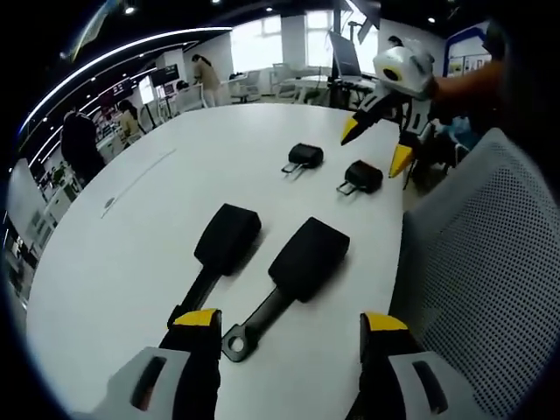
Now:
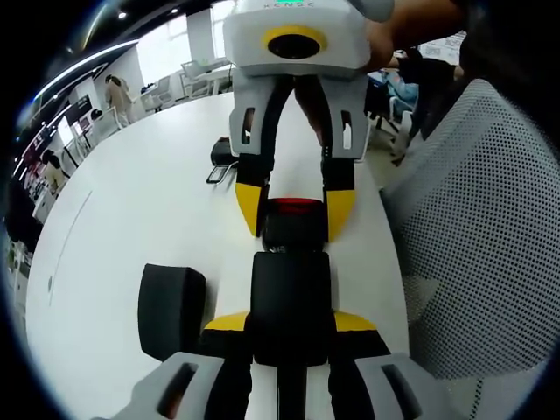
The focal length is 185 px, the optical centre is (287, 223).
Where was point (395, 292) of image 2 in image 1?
[390, 284]
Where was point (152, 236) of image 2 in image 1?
[227, 193]
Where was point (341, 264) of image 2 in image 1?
[356, 249]
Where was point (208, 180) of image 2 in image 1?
[283, 169]
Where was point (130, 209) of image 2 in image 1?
[213, 171]
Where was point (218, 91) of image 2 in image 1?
[304, 99]
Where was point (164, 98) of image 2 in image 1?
[251, 90]
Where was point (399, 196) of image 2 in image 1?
[419, 216]
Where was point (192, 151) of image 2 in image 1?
[273, 145]
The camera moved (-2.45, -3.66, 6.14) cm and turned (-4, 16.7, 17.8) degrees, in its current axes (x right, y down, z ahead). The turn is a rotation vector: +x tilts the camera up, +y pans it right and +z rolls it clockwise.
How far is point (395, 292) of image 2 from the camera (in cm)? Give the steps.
In image 1: (390, 284)
Lens distortion: too large to triangulate
Estimated depth ≈ 13.4 cm
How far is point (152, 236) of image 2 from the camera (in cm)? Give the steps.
In image 1: (227, 193)
Lens distortion: too large to triangulate
Estimated depth ≈ 16.8 cm
